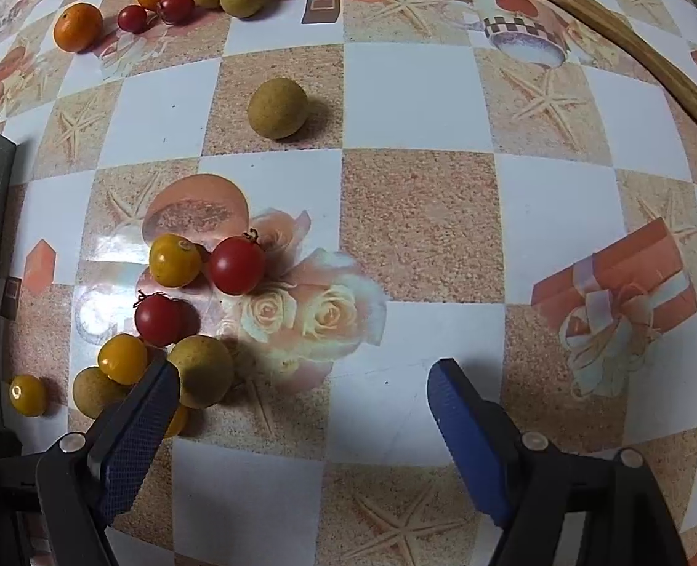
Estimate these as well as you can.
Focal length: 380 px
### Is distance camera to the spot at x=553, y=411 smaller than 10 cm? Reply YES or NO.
NO

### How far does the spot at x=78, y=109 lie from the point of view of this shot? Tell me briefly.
Measured from the camera, the spot at x=78, y=109 is 17.5 cm away.

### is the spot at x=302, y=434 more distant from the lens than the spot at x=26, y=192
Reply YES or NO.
NO

